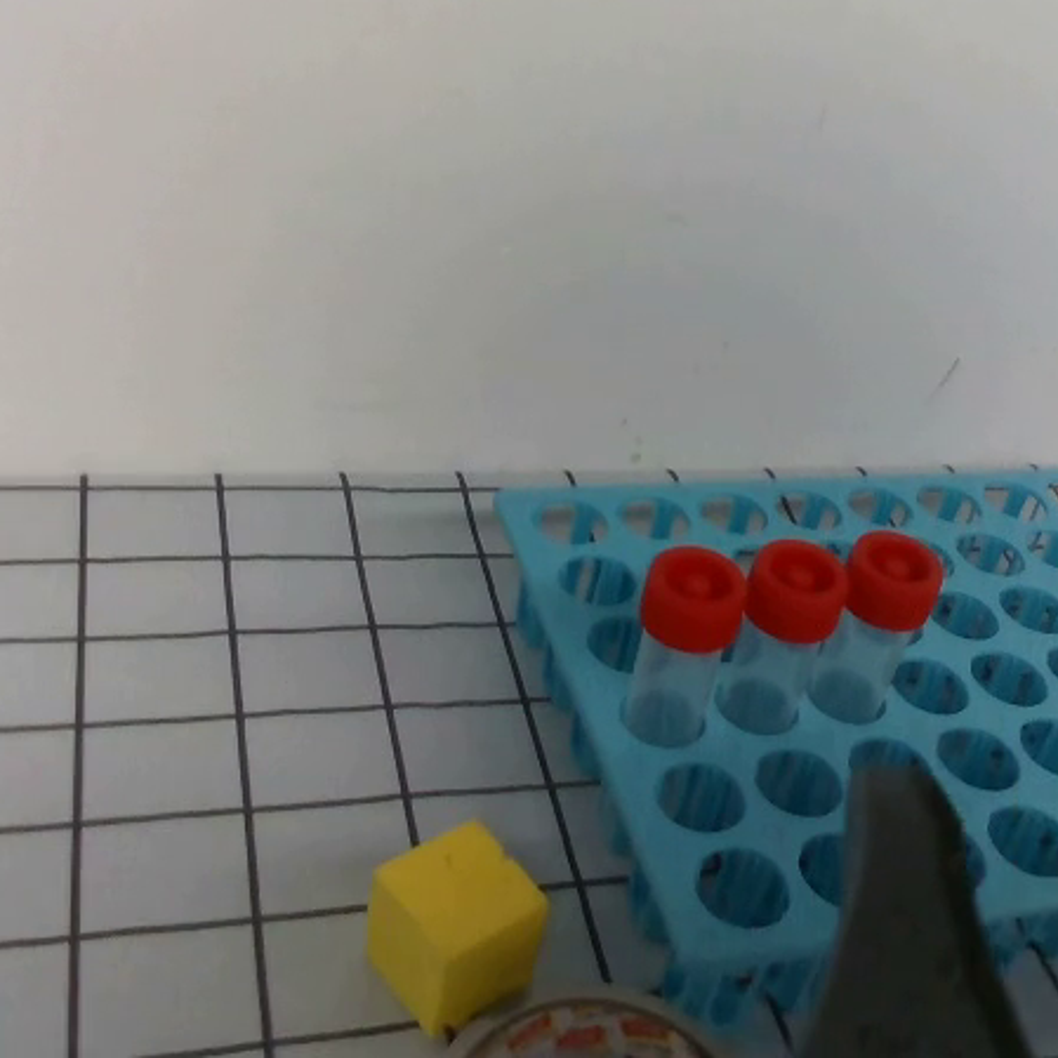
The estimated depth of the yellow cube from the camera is 401 millimeters.
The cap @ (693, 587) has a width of 30 millimeters.
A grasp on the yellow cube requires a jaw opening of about 51 millimeters.
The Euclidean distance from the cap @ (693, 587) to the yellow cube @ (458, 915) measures 115 millimeters.
